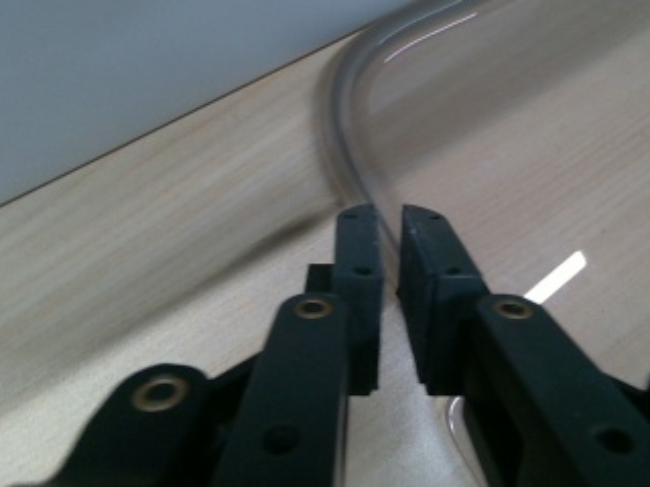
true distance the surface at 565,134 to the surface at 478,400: 9.4 cm
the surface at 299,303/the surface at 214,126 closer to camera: the surface at 299,303
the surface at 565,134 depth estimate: 12.9 cm
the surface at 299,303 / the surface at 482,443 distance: 3.8 cm
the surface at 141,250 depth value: 11.5 cm
